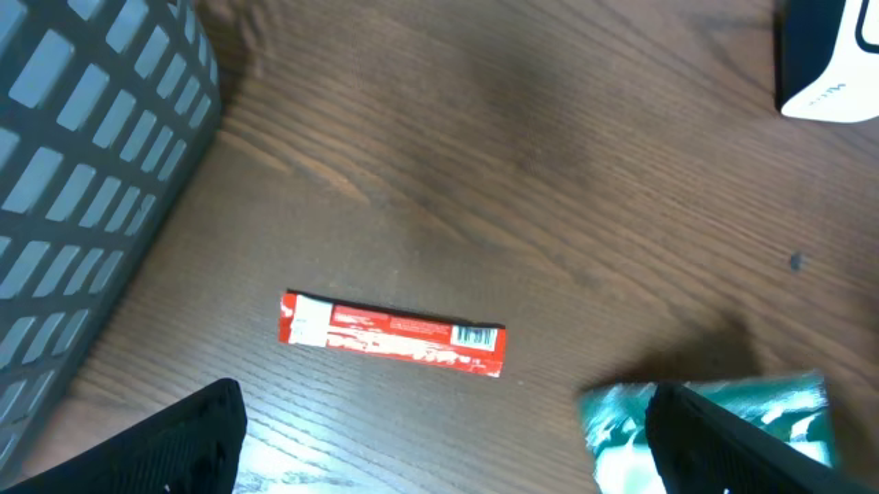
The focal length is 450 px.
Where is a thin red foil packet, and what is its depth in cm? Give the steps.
Position in the image: (441, 342)
Endpoints: (280, 315), (504, 351)
Span in the image = √((504 − 280)² + (351 − 315)²) = 227 px
True span ≈ 16.0 cm
Depth = focal length × true span / span in the image = 450 × 16.0 / 227 = 31.7 cm
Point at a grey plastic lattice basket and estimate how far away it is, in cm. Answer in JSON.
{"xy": [111, 95], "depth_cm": 19.4}
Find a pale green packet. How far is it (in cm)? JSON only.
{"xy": [618, 439], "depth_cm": 31.0}
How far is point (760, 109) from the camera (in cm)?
37.7
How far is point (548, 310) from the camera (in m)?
0.33
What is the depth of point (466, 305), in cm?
32.6
